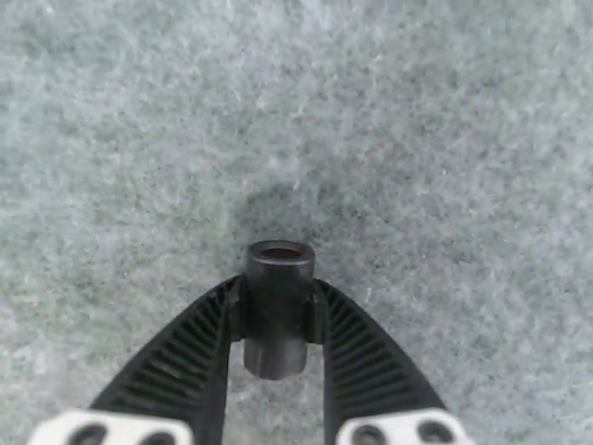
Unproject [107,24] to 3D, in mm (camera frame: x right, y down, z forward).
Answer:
(-56, -56, 119)

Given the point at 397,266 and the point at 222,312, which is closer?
the point at 222,312

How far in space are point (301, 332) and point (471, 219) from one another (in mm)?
66

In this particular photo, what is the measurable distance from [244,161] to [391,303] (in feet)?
0.21

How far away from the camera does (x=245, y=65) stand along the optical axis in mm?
123

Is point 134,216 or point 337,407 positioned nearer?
point 337,407

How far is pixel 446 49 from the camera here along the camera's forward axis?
12.8 cm

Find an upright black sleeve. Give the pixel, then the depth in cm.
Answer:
(277, 310), 11.2 cm

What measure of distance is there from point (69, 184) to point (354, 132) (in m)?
0.09

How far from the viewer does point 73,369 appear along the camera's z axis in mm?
128

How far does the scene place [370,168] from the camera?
0.13 meters

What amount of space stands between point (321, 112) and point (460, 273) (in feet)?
0.22

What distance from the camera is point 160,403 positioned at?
8.0 cm

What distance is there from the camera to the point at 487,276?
0.452 ft

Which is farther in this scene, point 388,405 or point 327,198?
point 327,198

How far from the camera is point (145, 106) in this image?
122 mm

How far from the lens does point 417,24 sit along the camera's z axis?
12.6 cm

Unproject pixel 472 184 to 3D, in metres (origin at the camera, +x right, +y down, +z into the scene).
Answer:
(0.053, -0.012, 0.133)
